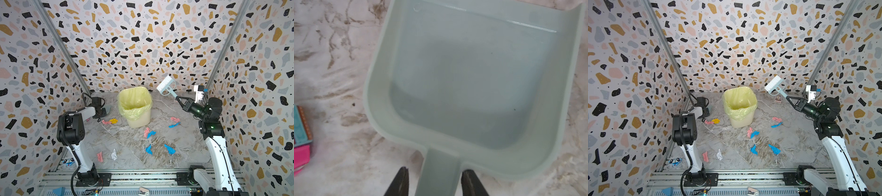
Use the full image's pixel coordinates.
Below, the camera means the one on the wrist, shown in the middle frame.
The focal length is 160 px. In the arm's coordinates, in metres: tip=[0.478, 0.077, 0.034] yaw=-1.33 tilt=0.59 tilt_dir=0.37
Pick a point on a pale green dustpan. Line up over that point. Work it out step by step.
Pale green dustpan: at (476, 84)
Where the gripper would land: (433, 179)
Offset right in the image ≈ 0.030 m
Offset up in the image ≈ 0.055 m
Image right, in the arm's axes = (cos(yaw), sin(yaw)) = (cos(-1.33), sin(-1.33)) = (0.238, -0.971)
Image up, in the arm's axes = (-sin(yaw), cos(yaw)) = (0.971, 0.238)
Move = offset right × image right + offset up × image up = 0.030 × (0.238, -0.971) + 0.055 × (0.971, 0.238) = (0.061, -0.016) m
New position = tip + move = (0.478, 0.077) + (0.061, -0.016) = (0.539, 0.061) m
Distance to move = √(0.061² + (-0.016)²) = 0.063 m
Already lined up (within 0.02 m)? 0.063 ≥ 0.02, so no
